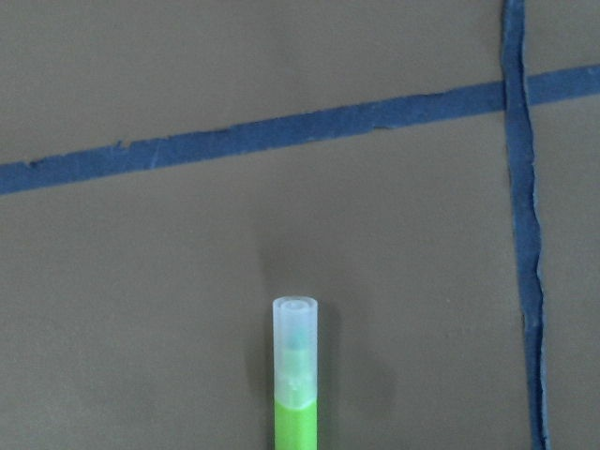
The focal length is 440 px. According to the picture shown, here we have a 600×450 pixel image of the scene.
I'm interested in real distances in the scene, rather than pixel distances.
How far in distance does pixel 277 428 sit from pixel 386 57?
0.14 meters

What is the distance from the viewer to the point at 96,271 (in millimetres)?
158

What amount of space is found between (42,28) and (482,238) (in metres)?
0.17

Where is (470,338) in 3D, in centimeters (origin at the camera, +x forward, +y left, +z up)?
(16.7, -6.5, -4.3)

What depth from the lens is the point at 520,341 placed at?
0.17m

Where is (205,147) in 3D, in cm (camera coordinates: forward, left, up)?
(15.1, 3.3, 2.8)

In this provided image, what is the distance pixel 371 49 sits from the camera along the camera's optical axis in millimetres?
147

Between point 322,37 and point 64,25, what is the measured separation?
0.09 meters

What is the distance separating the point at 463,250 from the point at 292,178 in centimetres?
6.8

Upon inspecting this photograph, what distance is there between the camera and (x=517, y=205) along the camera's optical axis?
0.518 ft

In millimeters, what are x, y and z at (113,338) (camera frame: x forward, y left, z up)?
(163, 70, -42)

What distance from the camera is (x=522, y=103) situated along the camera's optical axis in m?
0.15

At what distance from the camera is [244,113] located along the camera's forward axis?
0.15 m

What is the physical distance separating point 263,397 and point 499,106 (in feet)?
0.45

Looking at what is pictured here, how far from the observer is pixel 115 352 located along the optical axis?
16.4cm

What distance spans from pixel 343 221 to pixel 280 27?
69 millimetres

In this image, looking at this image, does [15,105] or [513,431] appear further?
[513,431]

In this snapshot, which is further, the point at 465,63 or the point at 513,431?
the point at 513,431

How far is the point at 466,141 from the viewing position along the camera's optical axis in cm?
15.3

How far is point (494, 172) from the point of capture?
15.6cm
